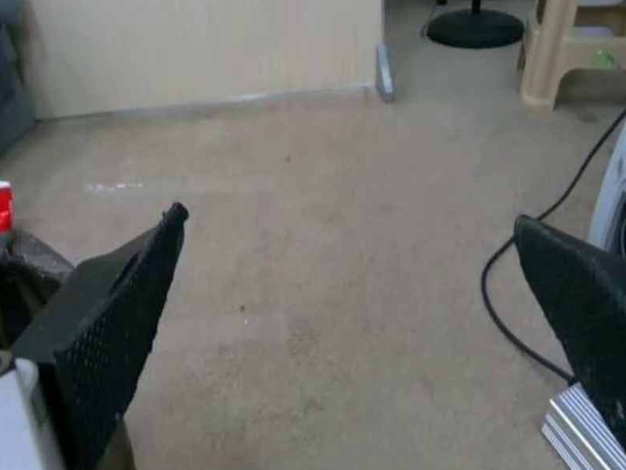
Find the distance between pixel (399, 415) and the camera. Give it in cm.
Looks like 49.4 cm.
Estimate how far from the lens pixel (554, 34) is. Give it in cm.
102.2 cm or so.
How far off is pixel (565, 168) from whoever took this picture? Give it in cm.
It's 86.2 cm away.
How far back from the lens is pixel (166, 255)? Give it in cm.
Roughly 10.1 cm.
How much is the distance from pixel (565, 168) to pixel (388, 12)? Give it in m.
The distance is about 1.387 m.
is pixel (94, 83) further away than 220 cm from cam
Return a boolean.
false
